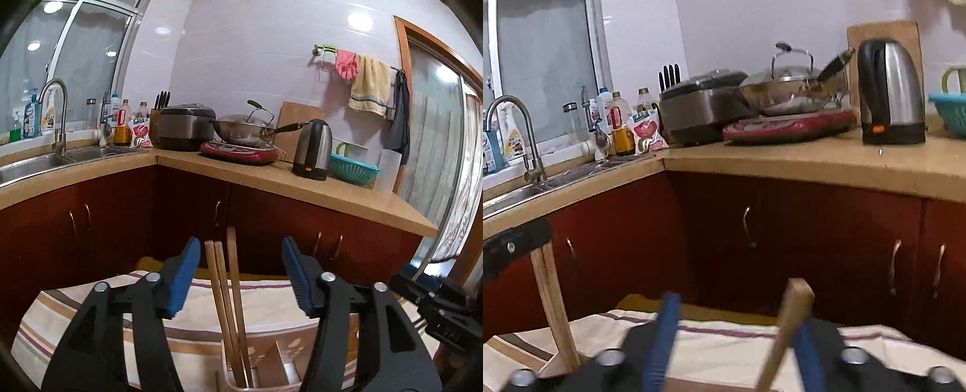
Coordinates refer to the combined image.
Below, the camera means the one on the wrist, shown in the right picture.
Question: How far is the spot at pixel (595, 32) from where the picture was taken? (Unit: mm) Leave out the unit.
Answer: 1336

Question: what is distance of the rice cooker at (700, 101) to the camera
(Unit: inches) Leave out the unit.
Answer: 37.7

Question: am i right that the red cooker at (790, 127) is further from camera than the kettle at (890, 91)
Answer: yep

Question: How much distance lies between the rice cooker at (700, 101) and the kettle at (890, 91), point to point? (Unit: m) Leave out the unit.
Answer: 0.606

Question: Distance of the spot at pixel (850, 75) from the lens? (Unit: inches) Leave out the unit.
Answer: 36.1

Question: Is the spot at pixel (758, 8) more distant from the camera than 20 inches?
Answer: yep

